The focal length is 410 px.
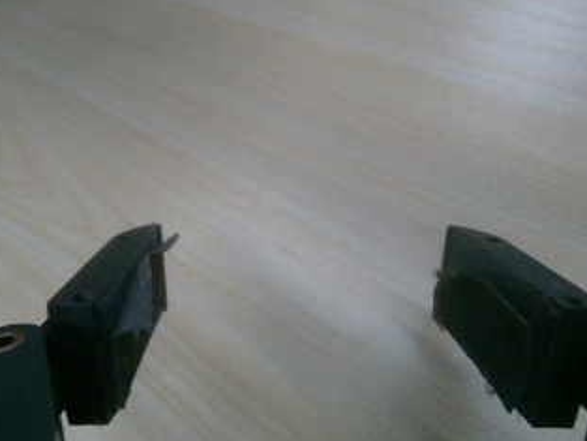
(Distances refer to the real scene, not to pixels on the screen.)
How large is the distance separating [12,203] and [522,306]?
0.189 m

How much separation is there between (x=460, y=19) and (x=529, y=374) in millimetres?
162

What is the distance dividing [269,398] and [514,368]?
0.226ft

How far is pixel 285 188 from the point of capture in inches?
5.98

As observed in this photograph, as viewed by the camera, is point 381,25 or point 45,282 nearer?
point 45,282

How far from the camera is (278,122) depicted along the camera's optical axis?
0.168 m

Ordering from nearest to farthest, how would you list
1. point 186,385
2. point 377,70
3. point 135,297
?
1. point 135,297
2. point 186,385
3. point 377,70

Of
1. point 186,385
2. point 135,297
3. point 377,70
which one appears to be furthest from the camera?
point 377,70

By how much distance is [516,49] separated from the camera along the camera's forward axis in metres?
0.168

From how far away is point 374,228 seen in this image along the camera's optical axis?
0.139m

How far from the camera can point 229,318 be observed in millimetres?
131

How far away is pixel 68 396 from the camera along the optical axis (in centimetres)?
6.5

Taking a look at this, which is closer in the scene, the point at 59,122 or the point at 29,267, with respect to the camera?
the point at 29,267

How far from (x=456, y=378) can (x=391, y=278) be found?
0.107 ft

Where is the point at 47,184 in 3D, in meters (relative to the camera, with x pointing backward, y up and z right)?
(-0.170, 0.016, -0.107)

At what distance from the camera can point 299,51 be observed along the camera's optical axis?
18.7cm

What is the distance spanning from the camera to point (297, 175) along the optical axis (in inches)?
6.06

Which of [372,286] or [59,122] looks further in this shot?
[59,122]

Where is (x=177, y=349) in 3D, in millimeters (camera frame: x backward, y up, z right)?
(-128, -41, -37)

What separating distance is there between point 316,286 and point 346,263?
1.2 centimetres

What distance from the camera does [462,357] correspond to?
0.117 meters

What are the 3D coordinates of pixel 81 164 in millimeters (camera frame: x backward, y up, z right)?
(-173, 25, -93)

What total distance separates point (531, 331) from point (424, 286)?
0.059m
